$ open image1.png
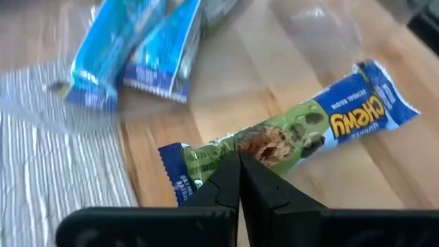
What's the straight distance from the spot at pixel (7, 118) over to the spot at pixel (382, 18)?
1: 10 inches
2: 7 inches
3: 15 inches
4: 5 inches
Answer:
1
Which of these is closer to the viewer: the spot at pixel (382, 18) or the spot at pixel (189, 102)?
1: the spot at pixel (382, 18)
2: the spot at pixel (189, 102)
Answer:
2
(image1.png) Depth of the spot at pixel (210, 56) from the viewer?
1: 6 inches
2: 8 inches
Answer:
1
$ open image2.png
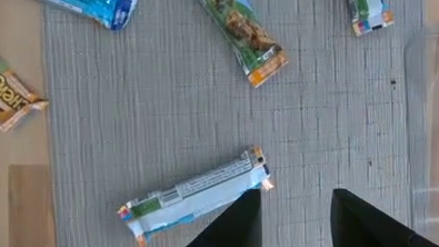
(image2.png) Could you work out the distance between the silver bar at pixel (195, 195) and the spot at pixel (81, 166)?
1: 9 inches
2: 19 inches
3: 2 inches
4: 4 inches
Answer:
4
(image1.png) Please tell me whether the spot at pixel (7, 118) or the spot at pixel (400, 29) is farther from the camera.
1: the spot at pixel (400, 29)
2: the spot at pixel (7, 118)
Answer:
1
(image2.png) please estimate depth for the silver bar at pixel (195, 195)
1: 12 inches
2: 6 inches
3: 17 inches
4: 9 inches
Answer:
1
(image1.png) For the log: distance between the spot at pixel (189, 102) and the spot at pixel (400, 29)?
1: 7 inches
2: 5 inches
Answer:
1
